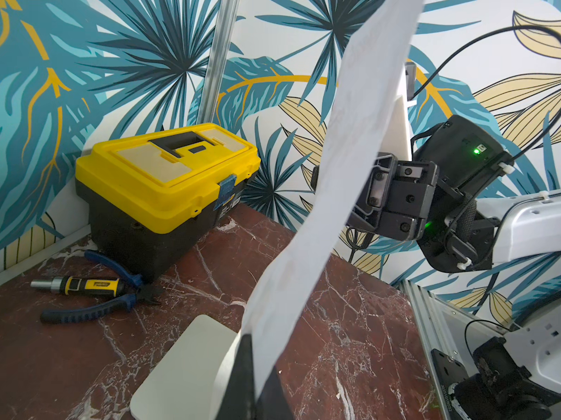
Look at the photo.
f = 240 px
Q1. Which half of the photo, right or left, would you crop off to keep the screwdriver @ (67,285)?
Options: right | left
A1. right

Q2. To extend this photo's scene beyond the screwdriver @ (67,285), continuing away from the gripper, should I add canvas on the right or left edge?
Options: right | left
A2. left

